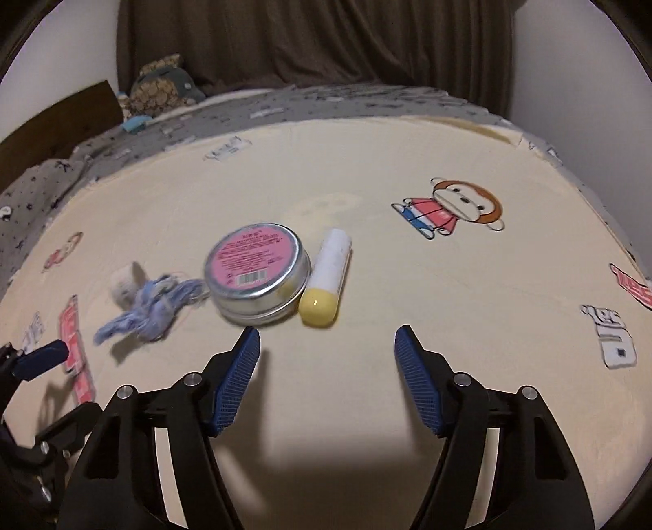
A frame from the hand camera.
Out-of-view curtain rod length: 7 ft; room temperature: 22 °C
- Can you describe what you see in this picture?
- A round metal tin, a white and yellow tube and a knotted bluish cord lie on a cream cloth with cartoon monkey prints, with black gripper jaws in the foreground.
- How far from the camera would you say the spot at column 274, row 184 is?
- 10.1 in.
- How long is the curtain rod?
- The curtain rod is 7 ft long.
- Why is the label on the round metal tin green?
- It isn't green; it's pink.
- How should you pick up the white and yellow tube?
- Grip it gently across its sides.
